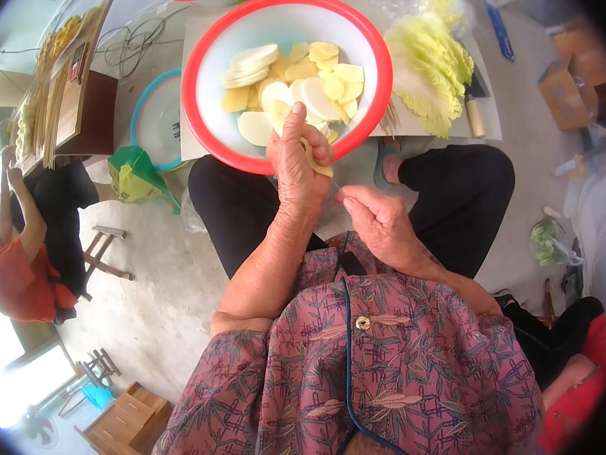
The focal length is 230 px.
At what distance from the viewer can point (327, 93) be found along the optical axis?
1.270 ft

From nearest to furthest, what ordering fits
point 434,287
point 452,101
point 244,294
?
1. point 434,287
2. point 244,294
3. point 452,101

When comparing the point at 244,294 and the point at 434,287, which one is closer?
the point at 434,287

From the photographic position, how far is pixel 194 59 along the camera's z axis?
32.9 cm

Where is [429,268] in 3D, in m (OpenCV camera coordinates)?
(0.151, 0.050, 0.247)

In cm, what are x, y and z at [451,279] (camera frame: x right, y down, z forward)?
(19.8, 7.0, 25.9)

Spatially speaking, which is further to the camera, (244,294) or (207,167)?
(207,167)

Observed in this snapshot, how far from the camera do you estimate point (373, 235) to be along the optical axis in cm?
24.1

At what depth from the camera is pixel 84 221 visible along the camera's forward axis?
0.912 m

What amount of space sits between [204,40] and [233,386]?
550 millimetres

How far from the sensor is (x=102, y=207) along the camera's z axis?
0.880 m

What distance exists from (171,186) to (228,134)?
0.529 m

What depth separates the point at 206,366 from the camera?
0.196m

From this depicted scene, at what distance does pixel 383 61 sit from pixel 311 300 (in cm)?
36.7

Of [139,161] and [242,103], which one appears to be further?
[139,161]

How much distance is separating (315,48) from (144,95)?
0.668 m

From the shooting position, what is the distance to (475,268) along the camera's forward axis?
339 mm

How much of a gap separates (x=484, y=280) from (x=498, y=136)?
591 mm

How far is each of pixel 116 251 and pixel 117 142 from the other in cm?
54.6

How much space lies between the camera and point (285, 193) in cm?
25.5

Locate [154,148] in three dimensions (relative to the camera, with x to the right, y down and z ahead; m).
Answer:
(-0.550, -0.291, 0.702)

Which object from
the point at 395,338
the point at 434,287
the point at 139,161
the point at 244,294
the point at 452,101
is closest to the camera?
the point at 395,338

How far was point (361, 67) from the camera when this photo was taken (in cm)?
35.8
